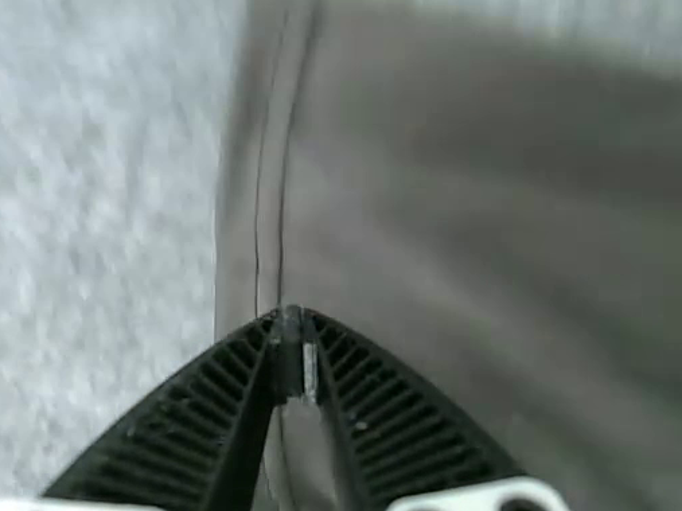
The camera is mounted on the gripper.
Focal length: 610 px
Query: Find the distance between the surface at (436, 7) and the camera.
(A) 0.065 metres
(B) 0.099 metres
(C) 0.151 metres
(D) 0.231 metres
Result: C
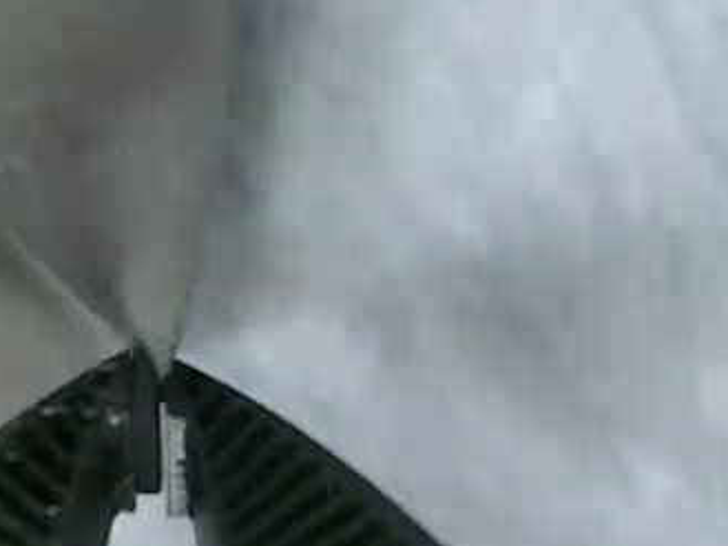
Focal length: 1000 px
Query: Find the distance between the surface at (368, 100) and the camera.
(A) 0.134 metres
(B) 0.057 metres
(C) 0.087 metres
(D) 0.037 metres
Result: A
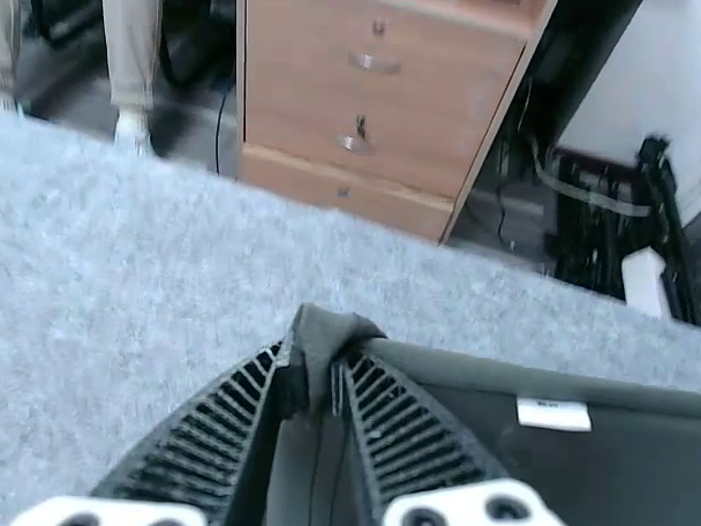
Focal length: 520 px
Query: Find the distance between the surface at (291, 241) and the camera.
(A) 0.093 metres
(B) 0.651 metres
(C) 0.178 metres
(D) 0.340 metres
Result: D
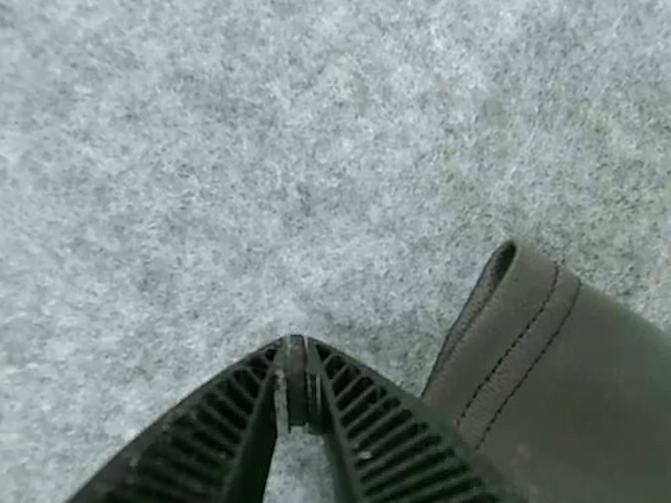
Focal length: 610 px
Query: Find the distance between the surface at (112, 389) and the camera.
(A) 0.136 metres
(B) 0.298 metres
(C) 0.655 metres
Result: A
